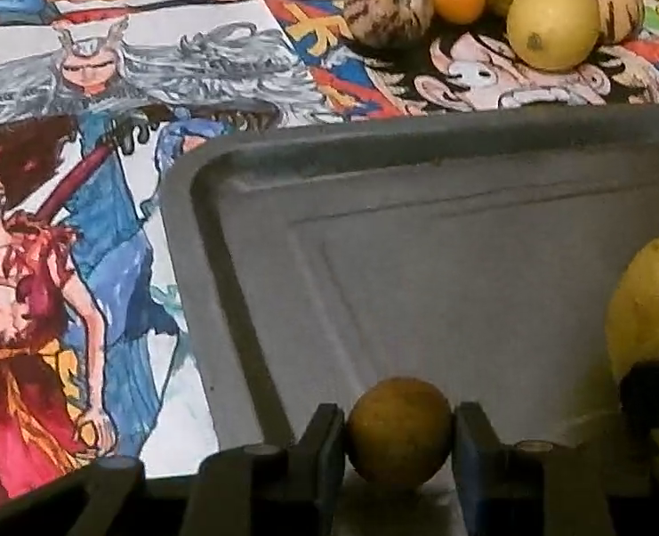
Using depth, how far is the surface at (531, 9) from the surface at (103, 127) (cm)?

23.7 centimeters

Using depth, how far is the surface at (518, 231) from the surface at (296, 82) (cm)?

13.8 centimeters

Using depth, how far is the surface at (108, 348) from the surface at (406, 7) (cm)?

23.7 centimeters

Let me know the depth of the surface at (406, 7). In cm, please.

33.3 centimeters

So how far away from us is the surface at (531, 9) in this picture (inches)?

13.3 inches

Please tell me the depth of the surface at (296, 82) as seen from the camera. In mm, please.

323 millimeters

